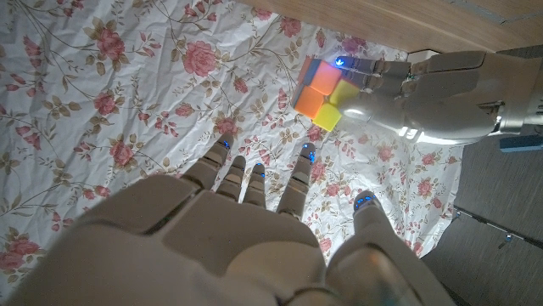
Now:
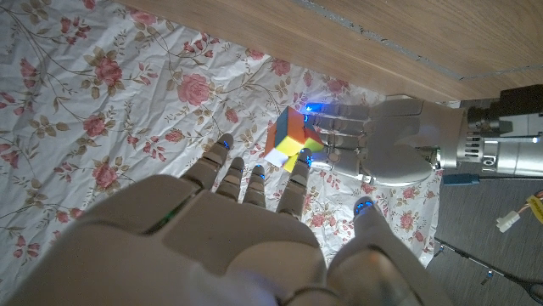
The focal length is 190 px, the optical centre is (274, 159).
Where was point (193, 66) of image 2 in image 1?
[197, 32]
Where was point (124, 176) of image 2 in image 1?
[140, 153]
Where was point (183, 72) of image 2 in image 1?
[187, 40]
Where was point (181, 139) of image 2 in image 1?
[191, 113]
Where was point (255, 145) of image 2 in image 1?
[267, 116]
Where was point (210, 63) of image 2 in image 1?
[214, 27]
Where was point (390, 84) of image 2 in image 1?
[414, 38]
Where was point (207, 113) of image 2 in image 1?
[215, 84]
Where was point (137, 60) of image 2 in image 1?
[137, 30]
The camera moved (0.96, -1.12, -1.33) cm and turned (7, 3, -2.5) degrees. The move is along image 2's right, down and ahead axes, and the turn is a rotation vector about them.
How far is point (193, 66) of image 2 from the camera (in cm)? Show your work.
Match in image 1: (197, 32)
Lens distortion: small, but non-square pixels can throw off triangulation
Depth by eye: about 51.6 cm
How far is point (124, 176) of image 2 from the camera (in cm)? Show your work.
Match in image 1: (140, 153)
Lens distortion: small
Corrected for the turn = (140, 153) rotated by (-7, -3, 2.5) degrees = (124, 170)
Disparity in y = 170 - 176 = -6 px, too small to triangulate
Depth by eye: about 50.1 cm
